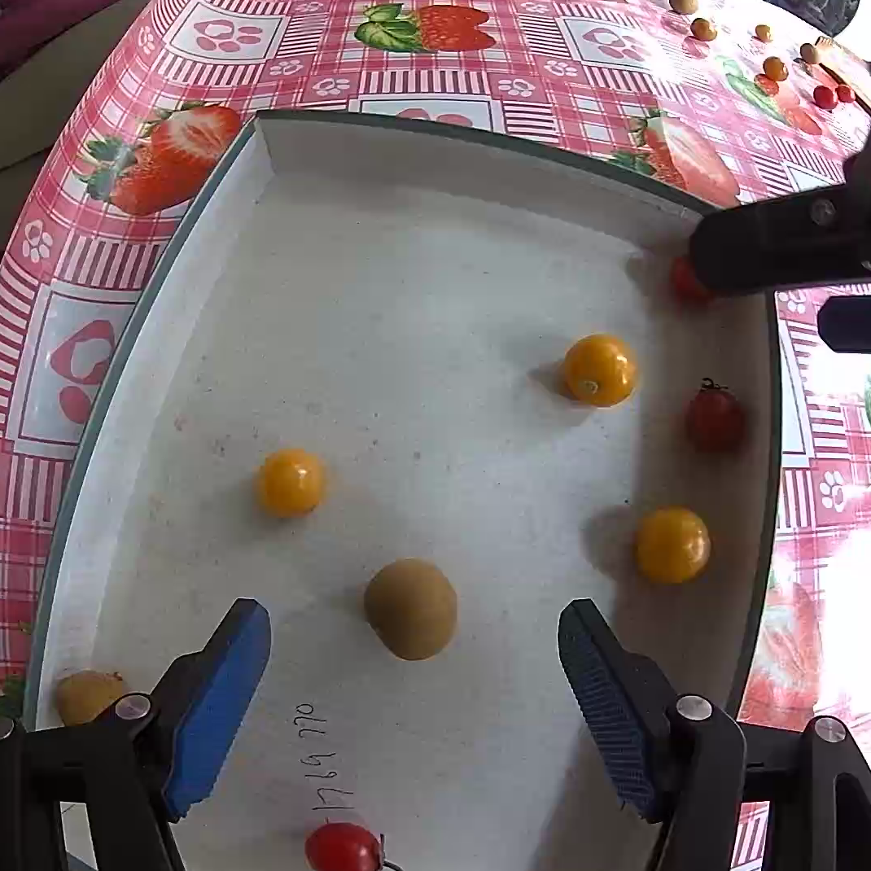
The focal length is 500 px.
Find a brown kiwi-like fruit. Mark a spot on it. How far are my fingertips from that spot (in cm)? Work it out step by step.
Where the fingertips would meet: at (412, 605), depth ≈ 13.1 cm
Brown kiwi-like fruit: at (410, 610), depth ≈ 13.8 cm
Ahead = object depth - fingertip depth = 13.8 - 13.1 = 0.7 cm
Right of the fingertips ≈ -0.1 cm
Down from the fingertips ≈ 0.3 cm
Distance = √(ahead² + right² + down²) = √(0.7² + (-0.1)² + 0.3²) = 0.8 cm
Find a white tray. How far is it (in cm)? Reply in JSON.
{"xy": [375, 146], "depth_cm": 16.9}
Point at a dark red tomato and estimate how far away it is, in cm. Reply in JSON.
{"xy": [715, 420], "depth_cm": 15.0}
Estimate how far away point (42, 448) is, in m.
0.156
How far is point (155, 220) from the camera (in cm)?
18.7
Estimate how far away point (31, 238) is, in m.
0.142
